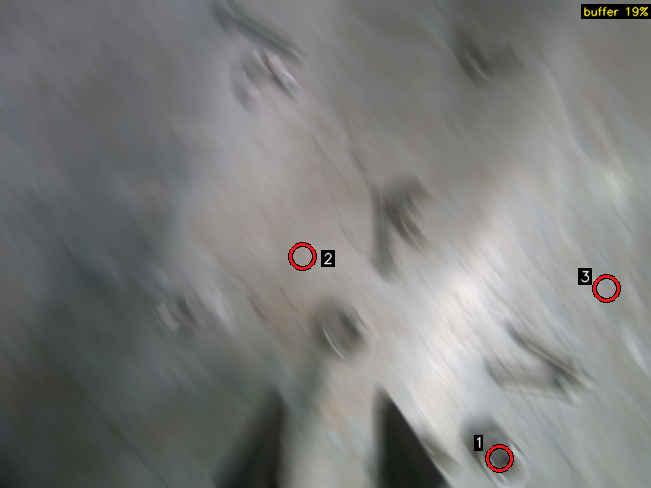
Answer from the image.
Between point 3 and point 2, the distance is 153 millimetres.
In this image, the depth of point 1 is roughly 128 millimetres.
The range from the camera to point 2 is 132 millimetres.
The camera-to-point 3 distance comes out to 132 millimetres.
